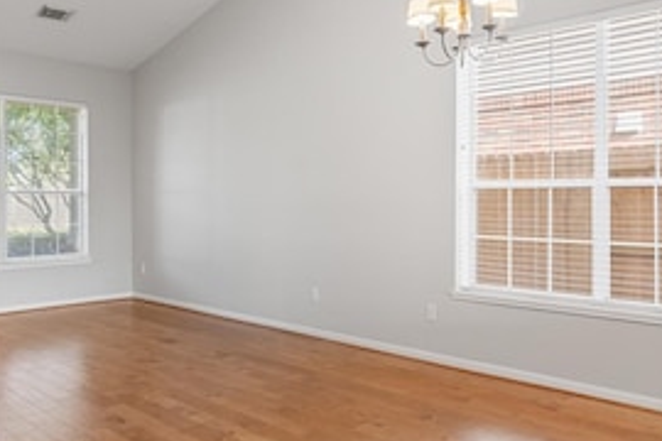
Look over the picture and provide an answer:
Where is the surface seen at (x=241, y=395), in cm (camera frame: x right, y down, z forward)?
(-57, 108, 388)

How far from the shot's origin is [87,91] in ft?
24.0

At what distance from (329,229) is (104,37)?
11.5 feet

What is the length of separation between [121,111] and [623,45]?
19.0ft

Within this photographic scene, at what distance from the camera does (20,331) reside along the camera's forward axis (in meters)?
5.66

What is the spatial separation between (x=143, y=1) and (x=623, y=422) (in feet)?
18.1

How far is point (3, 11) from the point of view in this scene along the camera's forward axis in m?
5.93

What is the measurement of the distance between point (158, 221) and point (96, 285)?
1090mm

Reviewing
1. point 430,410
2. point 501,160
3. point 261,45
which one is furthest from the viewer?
point 261,45

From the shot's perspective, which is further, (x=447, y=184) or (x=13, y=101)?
(x=13, y=101)

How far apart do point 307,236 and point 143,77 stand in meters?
3.41

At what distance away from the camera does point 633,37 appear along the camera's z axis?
151 inches

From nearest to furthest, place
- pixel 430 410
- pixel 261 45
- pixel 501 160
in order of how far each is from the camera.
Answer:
1. pixel 430 410
2. pixel 501 160
3. pixel 261 45

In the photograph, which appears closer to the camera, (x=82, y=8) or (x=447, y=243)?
(x=447, y=243)

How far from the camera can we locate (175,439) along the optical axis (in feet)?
10.3

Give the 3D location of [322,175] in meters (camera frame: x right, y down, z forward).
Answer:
(-0.10, -0.40, 5.48)

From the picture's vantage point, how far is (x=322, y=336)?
5.50 metres

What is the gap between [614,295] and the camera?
13.0 feet

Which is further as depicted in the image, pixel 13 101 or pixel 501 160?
pixel 13 101

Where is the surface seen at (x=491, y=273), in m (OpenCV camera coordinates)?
(1.12, 0.37, 4.52)

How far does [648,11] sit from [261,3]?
3532 mm

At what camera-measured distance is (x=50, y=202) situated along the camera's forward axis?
7.14 meters

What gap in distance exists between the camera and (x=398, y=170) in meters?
4.91
